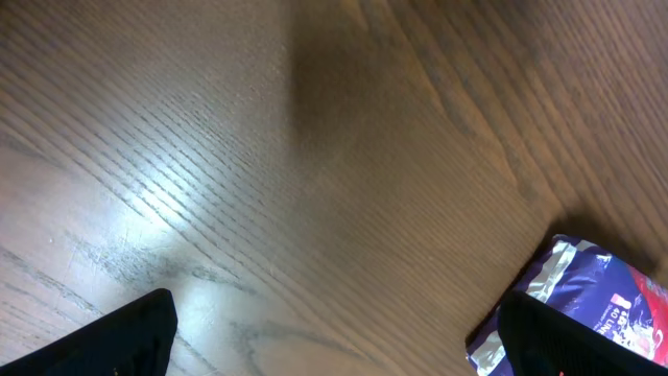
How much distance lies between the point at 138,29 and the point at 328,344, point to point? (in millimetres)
250
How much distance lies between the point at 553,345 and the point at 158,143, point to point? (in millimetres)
215
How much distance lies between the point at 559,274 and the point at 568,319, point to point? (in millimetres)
217
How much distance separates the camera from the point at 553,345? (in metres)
0.071
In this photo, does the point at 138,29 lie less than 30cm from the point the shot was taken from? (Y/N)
Y.
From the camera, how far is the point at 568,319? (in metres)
0.074
